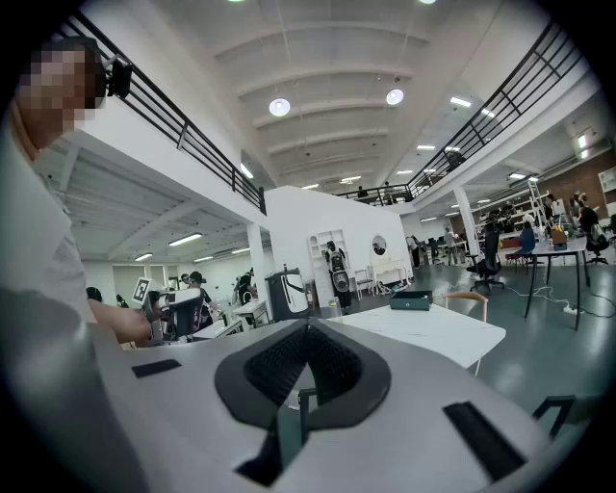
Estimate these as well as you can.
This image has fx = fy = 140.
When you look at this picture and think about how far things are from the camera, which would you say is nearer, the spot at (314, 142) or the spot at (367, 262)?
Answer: The spot at (367, 262)
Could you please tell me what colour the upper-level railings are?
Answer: Black
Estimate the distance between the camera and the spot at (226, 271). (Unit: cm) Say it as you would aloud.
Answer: Six hundred fifty-one centimetres
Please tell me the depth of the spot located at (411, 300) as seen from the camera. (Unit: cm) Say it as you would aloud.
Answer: Seventy centimetres
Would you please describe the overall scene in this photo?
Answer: This is a wide, fisheye view of a bright indoor workspace with white walls, a curved ceiling and an upper level with railings. Several people are around the room among tables and chairs, and one person is close to the camera on the left. Part of a grey device with a dark opening is in the foreground.
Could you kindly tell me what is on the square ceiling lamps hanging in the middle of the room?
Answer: The hanging lamps look round, not square.
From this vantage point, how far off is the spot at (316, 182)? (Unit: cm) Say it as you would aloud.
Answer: Eight hundred twenty-one centimetres
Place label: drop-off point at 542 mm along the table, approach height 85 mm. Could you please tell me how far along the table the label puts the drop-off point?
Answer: The label puts the drop-off point at 542 mm along the table.
